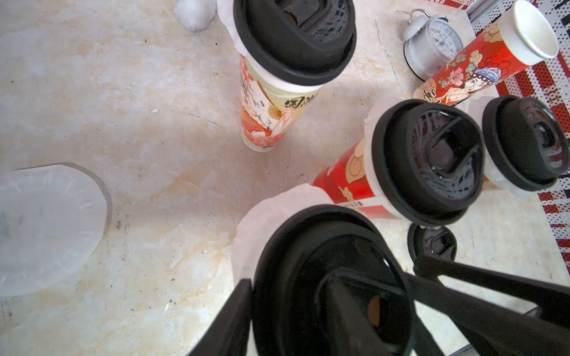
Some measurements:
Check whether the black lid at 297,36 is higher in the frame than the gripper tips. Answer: Yes.
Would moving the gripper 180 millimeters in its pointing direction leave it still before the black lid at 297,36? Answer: No.
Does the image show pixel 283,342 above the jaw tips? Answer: No.
